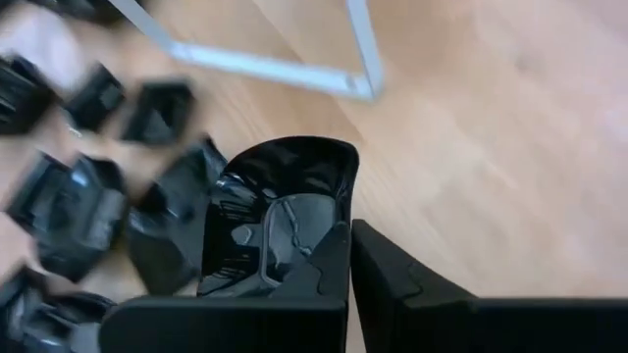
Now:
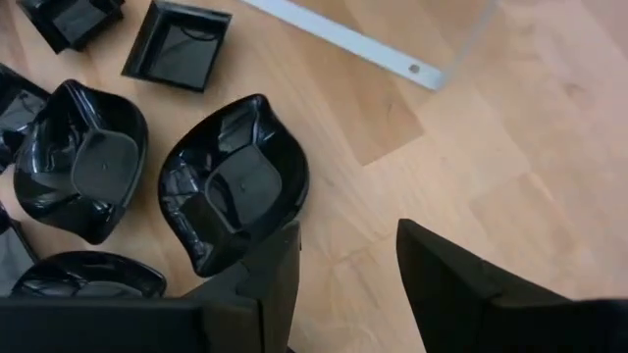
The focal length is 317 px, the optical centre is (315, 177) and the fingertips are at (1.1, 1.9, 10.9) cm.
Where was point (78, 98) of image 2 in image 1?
[88, 167]
